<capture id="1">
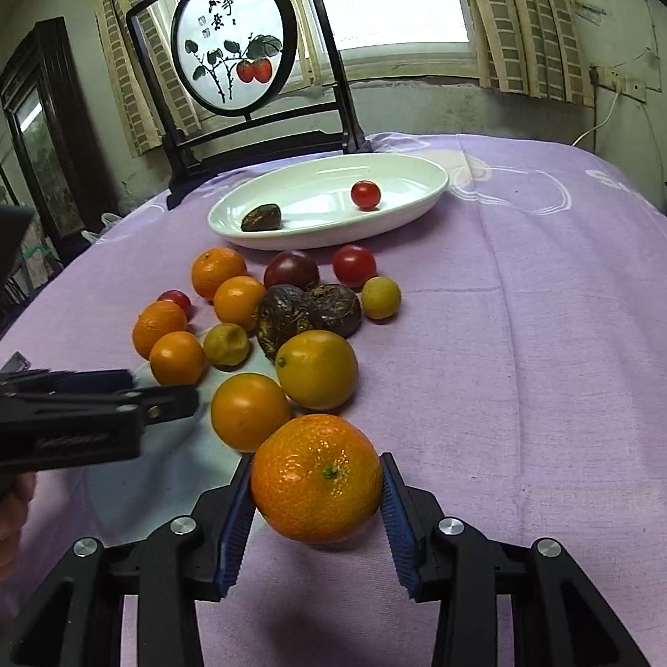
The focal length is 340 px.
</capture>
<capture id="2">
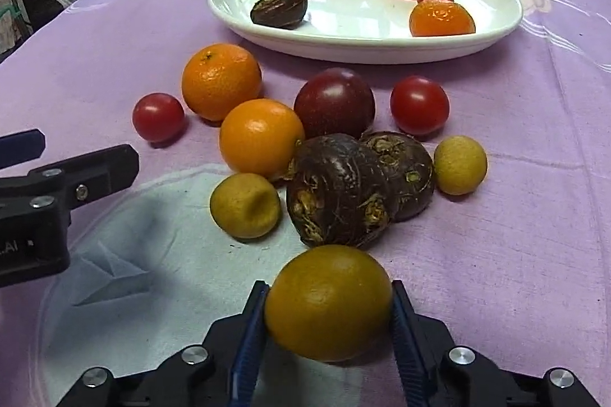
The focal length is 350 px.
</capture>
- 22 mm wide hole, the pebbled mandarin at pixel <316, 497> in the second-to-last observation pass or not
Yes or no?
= No
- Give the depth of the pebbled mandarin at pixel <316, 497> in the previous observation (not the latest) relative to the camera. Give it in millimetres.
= 93
